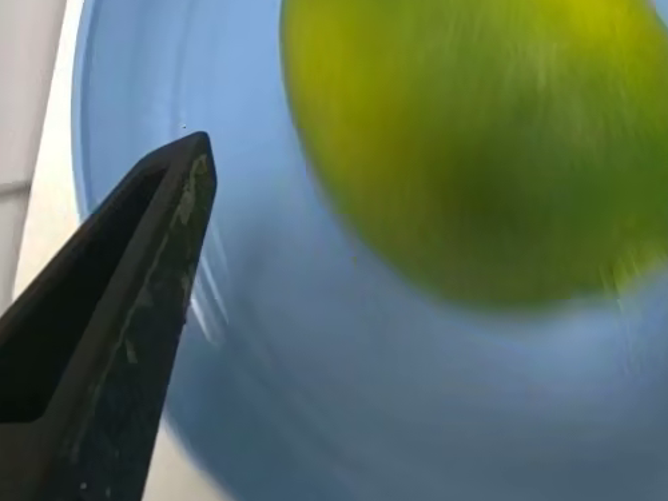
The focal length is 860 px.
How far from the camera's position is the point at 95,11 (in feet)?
0.720

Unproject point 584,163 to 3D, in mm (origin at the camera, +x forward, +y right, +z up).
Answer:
(146, 44, 15)

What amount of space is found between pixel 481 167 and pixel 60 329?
0.080 metres

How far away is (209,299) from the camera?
0.239m

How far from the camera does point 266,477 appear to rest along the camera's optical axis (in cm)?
22.5

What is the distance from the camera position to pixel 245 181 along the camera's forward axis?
0.755ft

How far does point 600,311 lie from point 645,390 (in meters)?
0.020

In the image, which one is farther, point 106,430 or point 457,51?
point 457,51

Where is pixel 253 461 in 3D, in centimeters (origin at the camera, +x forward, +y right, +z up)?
(22.7, -2.0, -5.3)

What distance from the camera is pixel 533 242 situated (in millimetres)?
156

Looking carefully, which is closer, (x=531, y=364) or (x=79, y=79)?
(x=531, y=364)

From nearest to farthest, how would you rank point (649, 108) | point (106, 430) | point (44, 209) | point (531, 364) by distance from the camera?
point (106, 430) < point (649, 108) < point (531, 364) < point (44, 209)

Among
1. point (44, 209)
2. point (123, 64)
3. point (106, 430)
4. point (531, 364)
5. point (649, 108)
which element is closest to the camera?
point (106, 430)

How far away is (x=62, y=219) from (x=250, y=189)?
81mm

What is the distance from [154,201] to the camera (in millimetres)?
112

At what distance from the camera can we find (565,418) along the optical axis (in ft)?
0.648

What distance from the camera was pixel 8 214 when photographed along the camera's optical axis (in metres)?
0.281

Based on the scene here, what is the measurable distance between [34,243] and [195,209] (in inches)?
7.23

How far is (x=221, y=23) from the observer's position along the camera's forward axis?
0.723 feet

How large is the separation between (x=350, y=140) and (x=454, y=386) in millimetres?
81

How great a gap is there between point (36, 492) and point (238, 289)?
0.162 m

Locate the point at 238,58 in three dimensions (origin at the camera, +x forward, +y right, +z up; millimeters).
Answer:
(223, -24, 49)

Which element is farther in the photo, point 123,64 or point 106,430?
point 123,64
